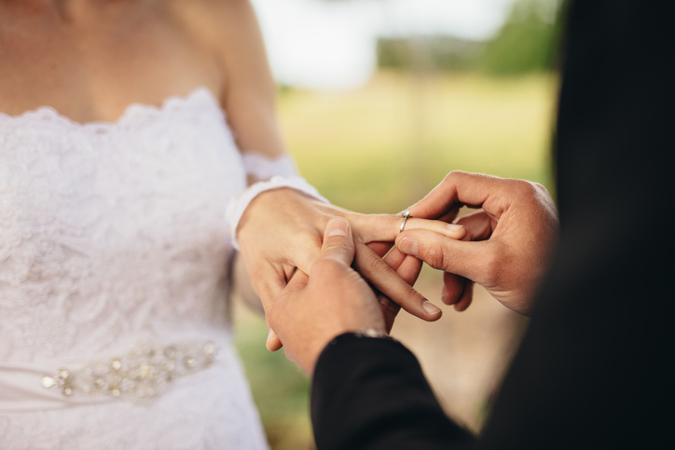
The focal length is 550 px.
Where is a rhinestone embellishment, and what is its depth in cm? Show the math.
Position in the image: (134, 372)
Edges: (43, 387), (216, 355)
Span in the image = sqrt((216 - 43)^2 + (387 - 355)^2) = 176 px
Actual span: about 17.0 cm
Depth = focal length * actual span / span in the image = 550 * 17.0 / 176 = 53.1 cm
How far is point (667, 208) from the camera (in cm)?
24.4
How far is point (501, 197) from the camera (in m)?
0.453
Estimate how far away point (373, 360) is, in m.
0.314
